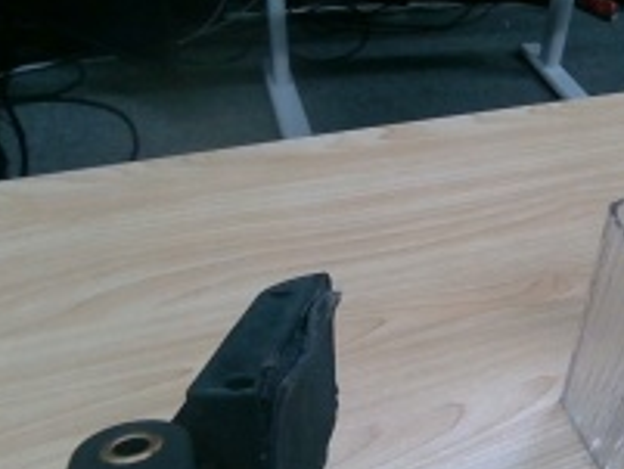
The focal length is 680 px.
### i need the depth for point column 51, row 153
158.5 cm.

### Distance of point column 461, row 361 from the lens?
32.6 cm.

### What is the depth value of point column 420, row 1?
212.2 cm.

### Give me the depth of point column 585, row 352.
26.8 cm.

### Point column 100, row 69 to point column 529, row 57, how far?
113.2 cm.

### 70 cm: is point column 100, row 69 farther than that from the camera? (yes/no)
Yes.

